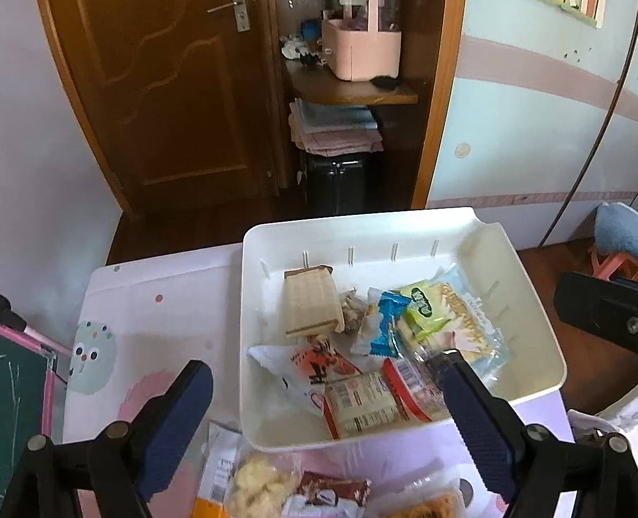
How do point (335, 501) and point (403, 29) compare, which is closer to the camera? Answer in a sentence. In this photo, of point (335, 501) and point (403, 29), the one closer to the camera is point (335, 501).
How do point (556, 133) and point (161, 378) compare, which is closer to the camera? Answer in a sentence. In this photo, of point (556, 133) and point (161, 378), the one closer to the camera is point (161, 378).
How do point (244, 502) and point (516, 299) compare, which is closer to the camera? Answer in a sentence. In this photo, of point (244, 502) and point (516, 299), the one closer to the camera is point (244, 502).
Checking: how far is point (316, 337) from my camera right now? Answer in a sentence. From the look of it, point (316, 337) is 31.4 cm from the camera.
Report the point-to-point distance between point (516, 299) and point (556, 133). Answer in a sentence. A straight line from point (516, 299) to point (556, 133) would be 85.7 cm long.
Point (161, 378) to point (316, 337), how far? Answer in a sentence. Measured point to point, point (161, 378) and point (316, 337) are 20.7 cm apart.
